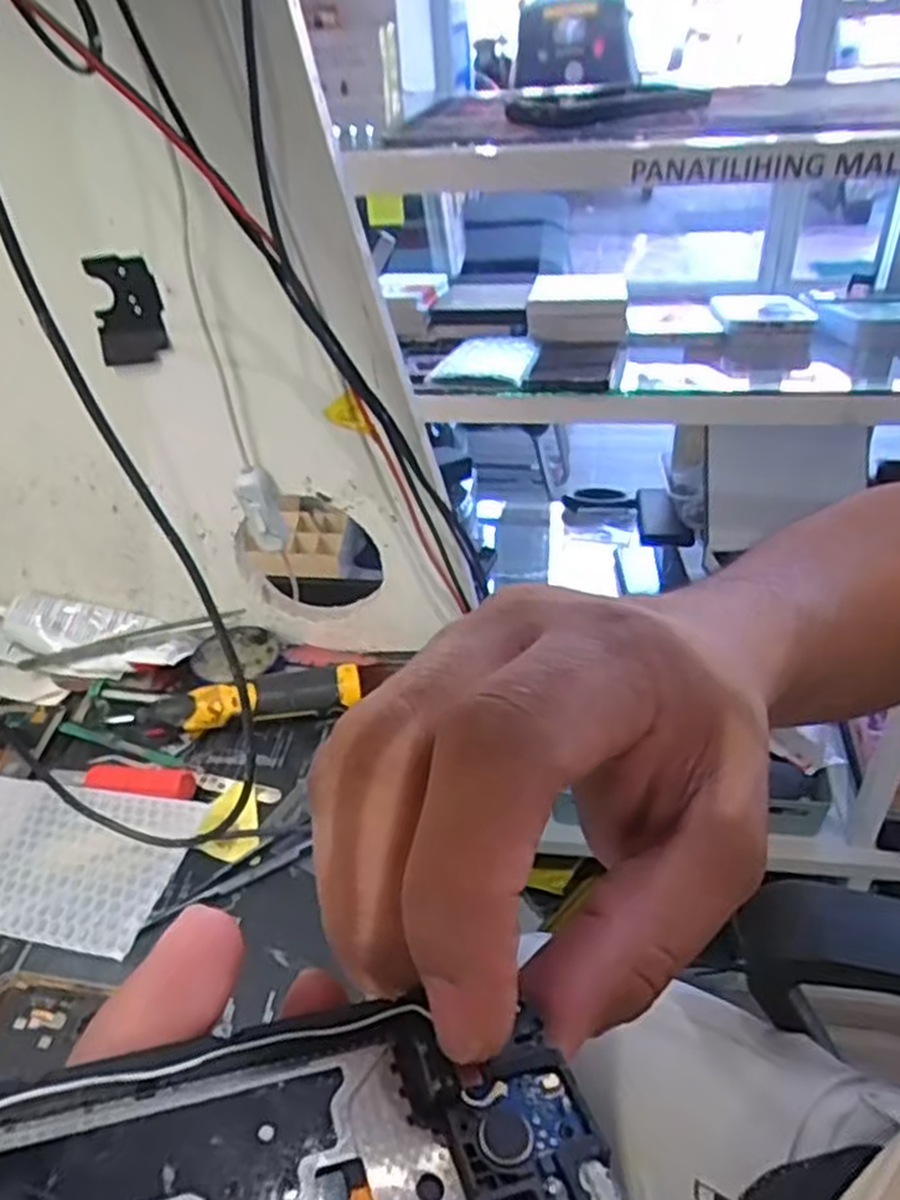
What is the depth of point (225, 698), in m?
0.516
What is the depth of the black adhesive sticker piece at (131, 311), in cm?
45.1
